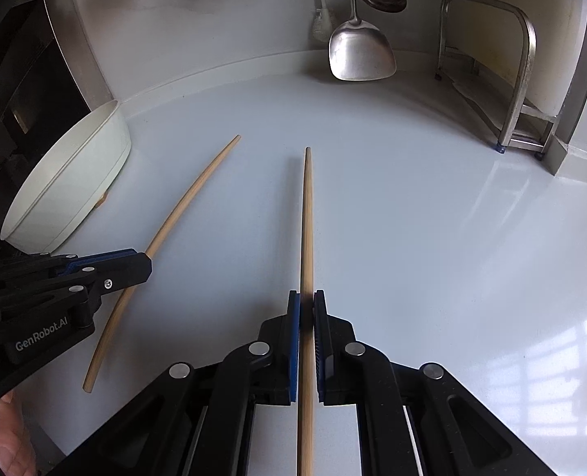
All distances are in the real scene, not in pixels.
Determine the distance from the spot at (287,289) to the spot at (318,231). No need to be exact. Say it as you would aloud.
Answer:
two inches
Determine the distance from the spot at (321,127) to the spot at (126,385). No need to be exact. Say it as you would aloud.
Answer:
twelve inches
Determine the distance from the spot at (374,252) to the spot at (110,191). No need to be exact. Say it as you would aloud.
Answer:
thirteen inches
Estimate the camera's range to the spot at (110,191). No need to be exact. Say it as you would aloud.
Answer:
ten inches
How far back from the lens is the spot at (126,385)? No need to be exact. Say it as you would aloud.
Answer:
five inches
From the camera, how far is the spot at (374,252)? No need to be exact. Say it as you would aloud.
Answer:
six inches
